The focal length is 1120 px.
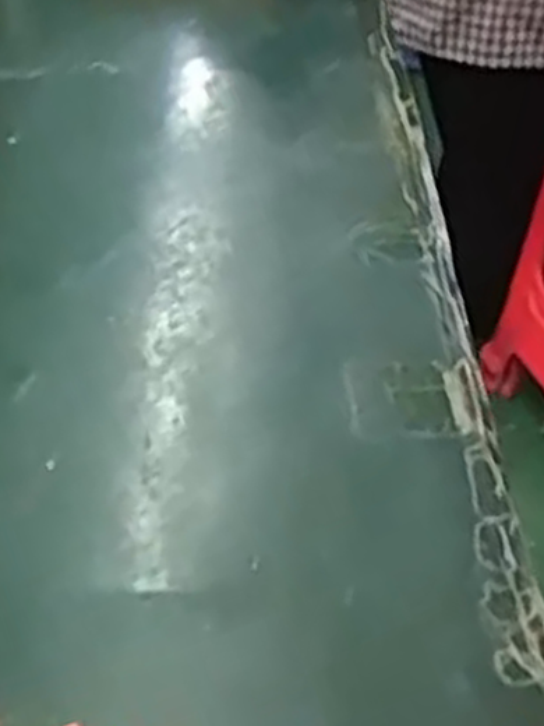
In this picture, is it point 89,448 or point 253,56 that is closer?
point 89,448

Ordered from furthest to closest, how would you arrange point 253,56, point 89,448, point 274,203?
point 253,56
point 274,203
point 89,448

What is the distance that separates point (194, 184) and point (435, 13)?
86.7 cm

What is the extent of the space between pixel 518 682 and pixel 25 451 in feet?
0.685

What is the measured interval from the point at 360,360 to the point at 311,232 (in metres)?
0.109

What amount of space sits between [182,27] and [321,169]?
0.230 meters

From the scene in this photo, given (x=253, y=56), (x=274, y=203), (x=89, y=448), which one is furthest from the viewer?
(x=253, y=56)

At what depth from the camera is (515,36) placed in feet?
4.400

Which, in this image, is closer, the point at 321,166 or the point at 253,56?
the point at 321,166

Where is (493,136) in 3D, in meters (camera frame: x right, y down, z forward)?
(0.339, -0.348, 1.709)

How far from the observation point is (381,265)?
1.814 feet

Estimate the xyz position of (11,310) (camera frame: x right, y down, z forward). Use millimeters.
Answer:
(-122, -25, 523)

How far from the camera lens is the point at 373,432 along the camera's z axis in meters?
0.458

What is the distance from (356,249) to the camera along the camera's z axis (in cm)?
56.4

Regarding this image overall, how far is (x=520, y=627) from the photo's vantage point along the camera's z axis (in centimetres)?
37.8

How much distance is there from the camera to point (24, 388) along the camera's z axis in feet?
1.572

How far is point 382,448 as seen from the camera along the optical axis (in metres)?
0.453

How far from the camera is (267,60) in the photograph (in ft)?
2.527

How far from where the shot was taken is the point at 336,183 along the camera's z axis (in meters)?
0.633

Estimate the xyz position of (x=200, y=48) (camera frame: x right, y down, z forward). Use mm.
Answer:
(-50, -219, 774)

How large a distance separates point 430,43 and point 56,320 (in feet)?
3.259

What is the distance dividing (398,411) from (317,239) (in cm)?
13.4
